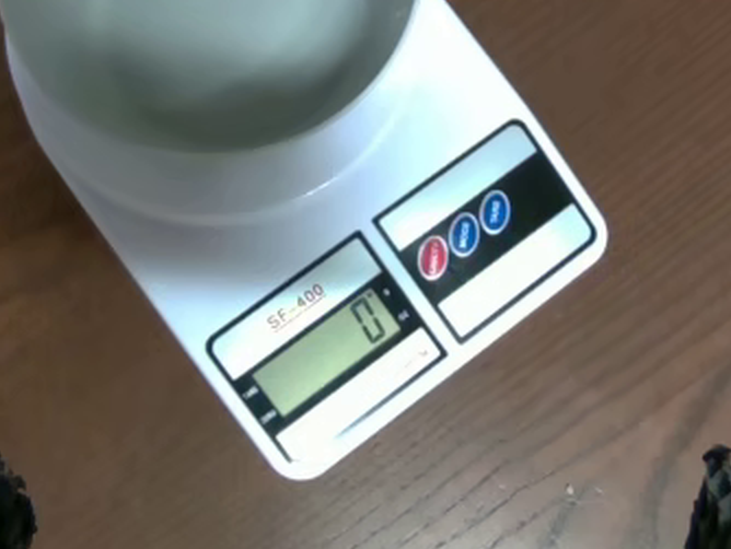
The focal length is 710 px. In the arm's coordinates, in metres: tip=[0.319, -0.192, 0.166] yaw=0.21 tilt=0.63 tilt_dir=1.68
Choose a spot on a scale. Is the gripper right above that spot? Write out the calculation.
Scale: at (331, 289)
Spot straight below the gripper: (328, 428)
Error right in the picture ≈ 0.000 m
Error up in the picture ≈ 0.048 m
Picture right, in the arm's axes = (cos(yaw), sin(yaw)) = (cos(0.21), sin(0.21)) = (0.978, 0.208)
Picture up, in the arm's axes = (-sin(yaw), cos(yaw)) = (-0.208, 0.978)
Move = error right × picture right + error up × picture up = 0.000 × (0.978, 0.208) + 0.048 × (-0.208, 0.978) = (-0.010, 0.047) m
Target = tip + move = (0.319, -0.192) + (-0.010, 0.047) = (0.309, -0.145) m
Length of the move = √((-0.010)² + 0.047²) = 0.048 m
Lined up (within 0.02 m)? 0.048 ≥ 0.02, so no
